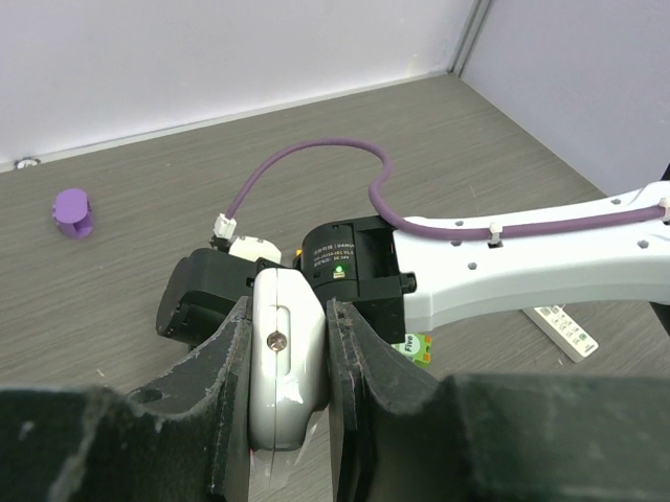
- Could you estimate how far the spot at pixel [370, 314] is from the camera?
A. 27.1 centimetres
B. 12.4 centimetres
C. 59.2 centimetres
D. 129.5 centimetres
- A. 27.1 centimetres
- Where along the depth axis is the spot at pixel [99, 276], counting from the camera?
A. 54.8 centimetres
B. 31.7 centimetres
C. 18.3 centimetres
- A. 54.8 centimetres
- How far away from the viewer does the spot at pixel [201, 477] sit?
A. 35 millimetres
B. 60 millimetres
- B. 60 millimetres
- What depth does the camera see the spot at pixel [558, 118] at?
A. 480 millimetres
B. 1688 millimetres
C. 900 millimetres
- C. 900 millimetres
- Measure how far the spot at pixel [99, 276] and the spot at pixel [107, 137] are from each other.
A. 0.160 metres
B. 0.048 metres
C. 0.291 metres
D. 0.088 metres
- C. 0.291 metres
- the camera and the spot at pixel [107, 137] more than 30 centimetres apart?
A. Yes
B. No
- A. Yes
